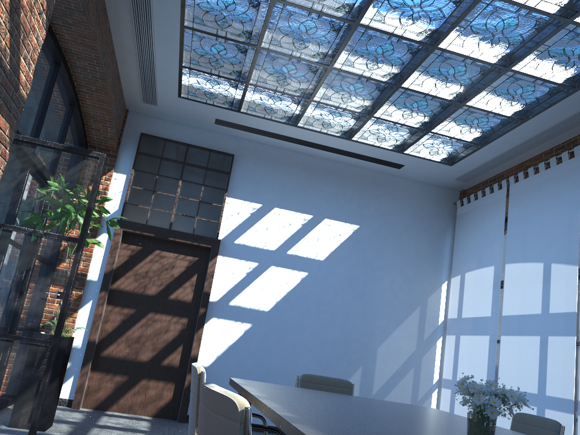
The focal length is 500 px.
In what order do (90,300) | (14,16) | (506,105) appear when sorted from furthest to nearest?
(90,300), (506,105), (14,16)

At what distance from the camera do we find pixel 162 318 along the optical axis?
6.72 m

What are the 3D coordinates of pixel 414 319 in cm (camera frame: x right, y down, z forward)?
(186, 123, 748)

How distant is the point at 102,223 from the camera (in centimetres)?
671

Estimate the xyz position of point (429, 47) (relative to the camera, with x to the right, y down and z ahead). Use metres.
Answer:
(1.29, -1.76, 4.65)

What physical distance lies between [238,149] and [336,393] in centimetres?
425

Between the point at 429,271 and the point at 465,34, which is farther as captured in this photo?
the point at 429,271

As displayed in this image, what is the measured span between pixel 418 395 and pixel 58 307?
17.2ft

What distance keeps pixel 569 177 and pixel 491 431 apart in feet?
14.5

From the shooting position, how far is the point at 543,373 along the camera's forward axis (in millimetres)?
5389

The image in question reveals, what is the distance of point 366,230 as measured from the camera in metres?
7.57

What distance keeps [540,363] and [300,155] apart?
4.21 m

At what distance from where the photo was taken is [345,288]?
732 cm

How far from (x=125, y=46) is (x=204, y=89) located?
106 centimetres

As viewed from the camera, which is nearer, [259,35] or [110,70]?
[259,35]

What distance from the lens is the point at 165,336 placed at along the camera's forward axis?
668 cm

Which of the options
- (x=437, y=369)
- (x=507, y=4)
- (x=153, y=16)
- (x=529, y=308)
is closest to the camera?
(x=507, y=4)

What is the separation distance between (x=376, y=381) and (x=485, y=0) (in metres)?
5.08

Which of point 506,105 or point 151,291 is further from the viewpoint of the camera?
point 151,291

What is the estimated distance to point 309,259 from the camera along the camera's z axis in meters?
7.28

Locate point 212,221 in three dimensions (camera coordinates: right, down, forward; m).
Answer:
(-1.08, -0.23, 7.00)

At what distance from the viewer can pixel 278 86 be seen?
19.0 feet

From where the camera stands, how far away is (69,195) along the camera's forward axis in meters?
4.17
